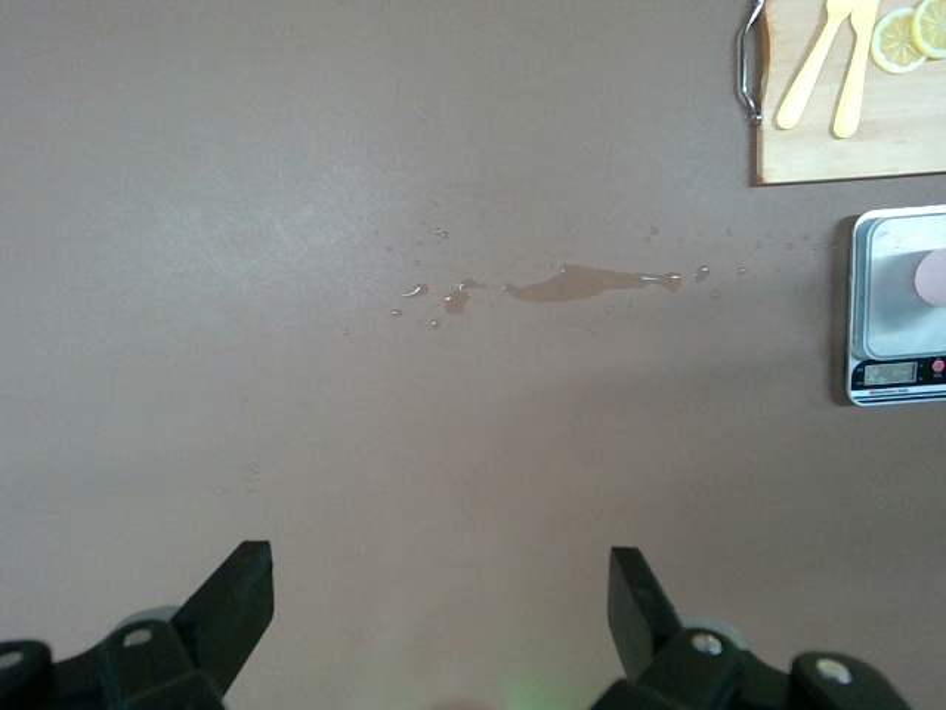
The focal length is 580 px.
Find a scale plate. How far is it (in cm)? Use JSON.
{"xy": [897, 332], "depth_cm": 57.6}
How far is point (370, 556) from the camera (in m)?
0.66
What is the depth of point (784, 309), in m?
0.61
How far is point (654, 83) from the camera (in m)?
0.57
